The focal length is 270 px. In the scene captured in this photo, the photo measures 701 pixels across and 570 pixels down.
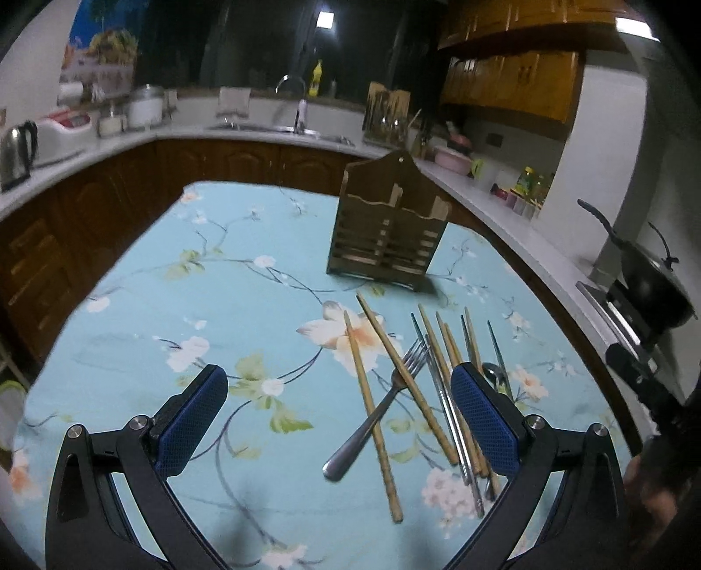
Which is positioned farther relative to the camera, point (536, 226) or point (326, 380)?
point (536, 226)

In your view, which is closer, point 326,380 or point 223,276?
point 326,380

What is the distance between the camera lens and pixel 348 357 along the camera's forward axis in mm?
270

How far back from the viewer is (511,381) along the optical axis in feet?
0.92

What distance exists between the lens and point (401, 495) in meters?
0.16

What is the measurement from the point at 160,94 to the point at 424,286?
1.89 meters

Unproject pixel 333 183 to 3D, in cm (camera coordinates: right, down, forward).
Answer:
(-1.9, -53.2, 131.0)

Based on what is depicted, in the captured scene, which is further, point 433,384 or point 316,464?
point 433,384

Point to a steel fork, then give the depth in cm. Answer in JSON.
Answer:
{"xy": [377, 417], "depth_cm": 21.9}

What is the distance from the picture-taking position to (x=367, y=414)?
220 mm

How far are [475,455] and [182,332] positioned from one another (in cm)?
31.2

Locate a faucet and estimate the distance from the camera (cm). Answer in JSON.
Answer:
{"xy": [300, 103], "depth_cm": 136.9}

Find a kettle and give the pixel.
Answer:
(16, 154)

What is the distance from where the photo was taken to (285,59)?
1.37m

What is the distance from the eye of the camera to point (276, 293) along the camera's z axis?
12.76 inches

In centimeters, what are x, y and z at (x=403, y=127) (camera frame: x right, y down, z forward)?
(42.1, -101.4, 146.3)

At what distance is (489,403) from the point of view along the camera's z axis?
0.245 feet

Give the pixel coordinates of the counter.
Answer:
(110, 147)

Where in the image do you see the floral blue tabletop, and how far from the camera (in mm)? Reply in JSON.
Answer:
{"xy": [175, 285], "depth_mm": 290}

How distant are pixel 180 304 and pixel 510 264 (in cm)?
74.7

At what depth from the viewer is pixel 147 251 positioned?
32.8 cm

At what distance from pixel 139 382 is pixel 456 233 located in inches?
28.26

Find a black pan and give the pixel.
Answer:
(653, 281)
